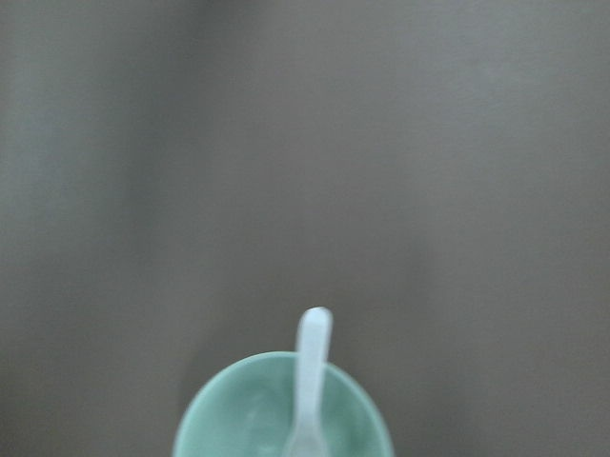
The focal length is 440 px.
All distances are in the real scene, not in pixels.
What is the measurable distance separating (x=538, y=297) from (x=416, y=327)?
8.1 centimetres

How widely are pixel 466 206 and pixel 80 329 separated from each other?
319 mm

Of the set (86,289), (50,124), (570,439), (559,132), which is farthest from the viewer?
(50,124)

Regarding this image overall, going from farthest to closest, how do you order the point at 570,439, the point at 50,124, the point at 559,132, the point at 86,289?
1. the point at 50,124
2. the point at 86,289
3. the point at 559,132
4. the point at 570,439

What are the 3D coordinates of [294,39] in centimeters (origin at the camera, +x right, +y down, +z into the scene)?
(-1.0, -16.0, 37.5)

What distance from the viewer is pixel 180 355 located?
1.107 ft

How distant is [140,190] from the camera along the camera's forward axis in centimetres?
37.8

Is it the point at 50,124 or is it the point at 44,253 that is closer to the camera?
the point at 44,253

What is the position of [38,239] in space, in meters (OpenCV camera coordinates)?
(-0.237, 0.011, 0.390)

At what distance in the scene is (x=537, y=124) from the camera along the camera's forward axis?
31.5cm

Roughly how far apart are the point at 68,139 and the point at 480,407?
0.406 m

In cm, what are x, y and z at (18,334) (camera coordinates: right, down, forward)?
(-24.5, 9.2, 37.4)

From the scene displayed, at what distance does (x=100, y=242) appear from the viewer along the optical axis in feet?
1.231

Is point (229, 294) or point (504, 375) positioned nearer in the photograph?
point (504, 375)

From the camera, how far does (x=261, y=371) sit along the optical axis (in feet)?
0.943

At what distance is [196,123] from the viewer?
14.93 inches

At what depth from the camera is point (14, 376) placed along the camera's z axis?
1.200ft

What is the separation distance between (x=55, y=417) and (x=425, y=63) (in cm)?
40.5

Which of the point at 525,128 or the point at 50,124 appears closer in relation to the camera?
the point at 525,128

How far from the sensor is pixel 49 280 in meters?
0.379

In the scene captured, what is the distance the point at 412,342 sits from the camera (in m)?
0.302

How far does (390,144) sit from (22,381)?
1.168 ft

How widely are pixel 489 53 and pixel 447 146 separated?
8.0cm
